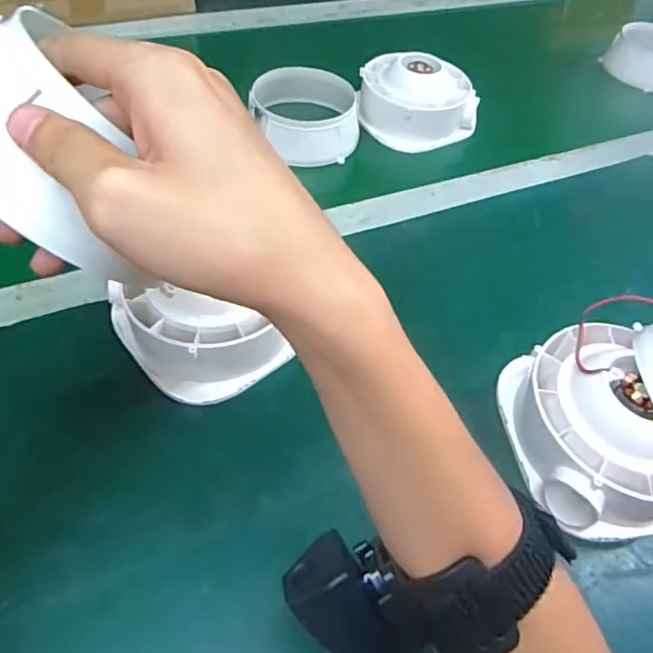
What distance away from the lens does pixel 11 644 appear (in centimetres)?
31.4

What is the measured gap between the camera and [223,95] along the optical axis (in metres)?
0.175

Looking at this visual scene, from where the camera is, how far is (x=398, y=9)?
79.4 cm

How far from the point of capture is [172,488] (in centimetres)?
37.0

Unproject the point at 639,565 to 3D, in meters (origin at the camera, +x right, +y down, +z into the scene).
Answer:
(0.196, 0.145, 0.356)

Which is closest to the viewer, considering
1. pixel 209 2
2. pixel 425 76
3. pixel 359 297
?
pixel 359 297

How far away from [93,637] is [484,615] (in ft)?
0.705

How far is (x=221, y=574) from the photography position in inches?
13.46

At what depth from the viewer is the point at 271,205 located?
0.166 meters

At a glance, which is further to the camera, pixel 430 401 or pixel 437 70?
pixel 437 70

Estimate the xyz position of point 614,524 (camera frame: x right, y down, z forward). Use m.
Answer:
(0.183, 0.122, 0.359)

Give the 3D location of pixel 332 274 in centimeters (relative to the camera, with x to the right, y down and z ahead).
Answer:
(0.2, -1.8, 17.6)

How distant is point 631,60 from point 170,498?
0.805m

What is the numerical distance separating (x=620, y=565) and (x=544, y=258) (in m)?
0.261

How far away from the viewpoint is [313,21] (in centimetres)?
77.4

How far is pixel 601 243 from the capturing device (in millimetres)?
513

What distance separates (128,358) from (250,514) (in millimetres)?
144

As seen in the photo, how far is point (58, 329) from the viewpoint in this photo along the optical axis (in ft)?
1.394

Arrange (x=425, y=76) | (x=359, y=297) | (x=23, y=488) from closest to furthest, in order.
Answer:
1. (x=359, y=297)
2. (x=23, y=488)
3. (x=425, y=76)

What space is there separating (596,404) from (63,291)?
0.405 m

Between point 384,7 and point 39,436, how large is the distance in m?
0.753

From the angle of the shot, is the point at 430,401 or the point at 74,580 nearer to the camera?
the point at 430,401

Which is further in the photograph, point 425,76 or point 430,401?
point 425,76
